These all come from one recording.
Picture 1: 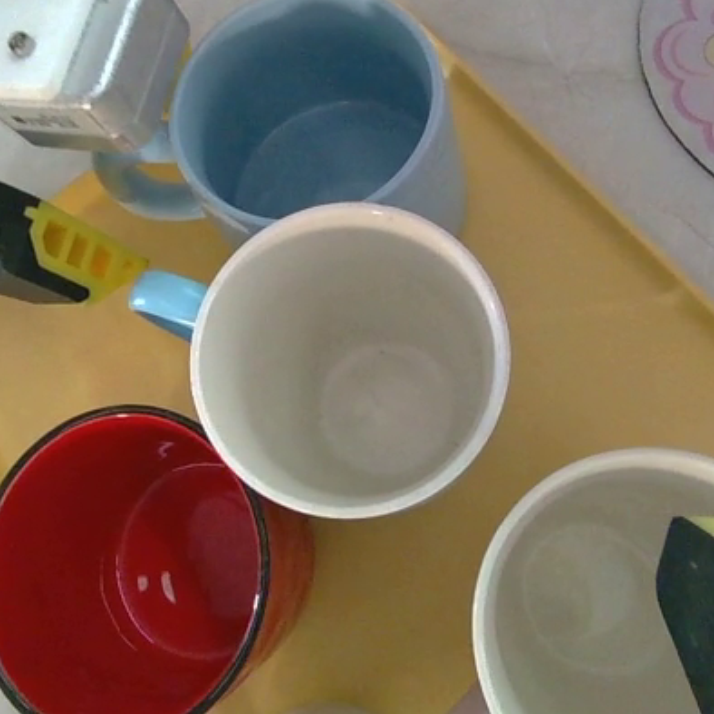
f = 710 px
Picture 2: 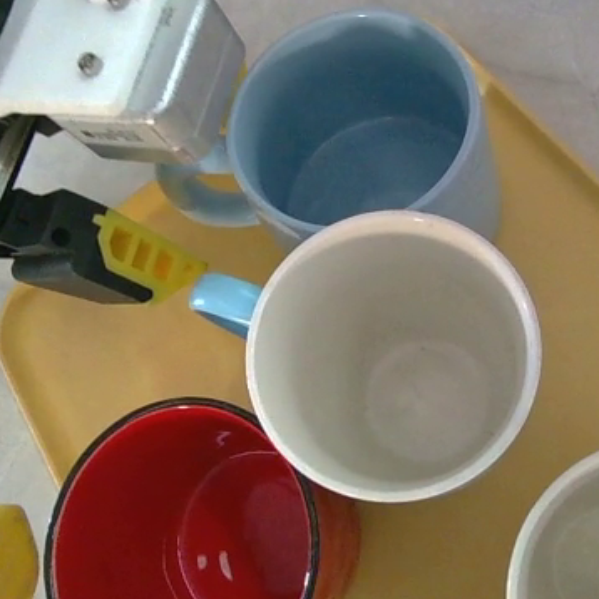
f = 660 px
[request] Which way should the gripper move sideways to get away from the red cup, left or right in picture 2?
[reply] right
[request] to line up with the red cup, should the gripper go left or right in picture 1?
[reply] left
